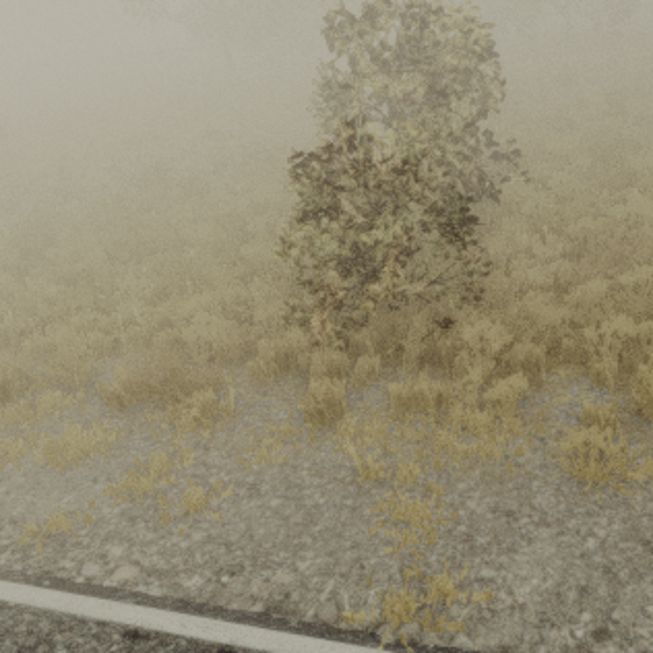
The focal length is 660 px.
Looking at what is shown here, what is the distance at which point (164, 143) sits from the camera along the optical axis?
19706 mm

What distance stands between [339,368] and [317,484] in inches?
68.7

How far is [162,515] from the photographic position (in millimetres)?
5538

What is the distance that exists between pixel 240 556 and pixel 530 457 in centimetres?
253

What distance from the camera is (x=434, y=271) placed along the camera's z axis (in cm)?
863

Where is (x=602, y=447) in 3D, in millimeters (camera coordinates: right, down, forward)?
(2184, 961, 4961)

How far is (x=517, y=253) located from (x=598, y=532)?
5446 millimetres

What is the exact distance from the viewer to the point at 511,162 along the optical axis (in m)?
12.0

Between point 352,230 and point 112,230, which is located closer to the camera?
point 352,230

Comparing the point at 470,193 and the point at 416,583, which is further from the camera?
the point at 470,193

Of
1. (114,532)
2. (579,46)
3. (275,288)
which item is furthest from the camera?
(579,46)

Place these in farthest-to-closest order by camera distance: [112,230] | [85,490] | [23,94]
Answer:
[23,94] > [112,230] > [85,490]

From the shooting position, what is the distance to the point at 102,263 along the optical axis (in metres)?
10.8

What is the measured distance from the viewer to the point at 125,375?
739 cm

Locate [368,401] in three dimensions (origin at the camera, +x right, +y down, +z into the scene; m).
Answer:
(0.46, 0.79, 6.75)

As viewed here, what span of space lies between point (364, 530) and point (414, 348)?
2594mm

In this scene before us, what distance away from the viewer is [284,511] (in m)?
5.49

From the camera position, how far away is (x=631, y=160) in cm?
1158

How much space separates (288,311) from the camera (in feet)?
27.2

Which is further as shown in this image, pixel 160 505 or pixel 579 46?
pixel 579 46

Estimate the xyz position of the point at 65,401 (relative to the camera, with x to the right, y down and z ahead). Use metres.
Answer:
(-2.86, 0.87, 7.69)

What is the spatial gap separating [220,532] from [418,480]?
168 centimetres
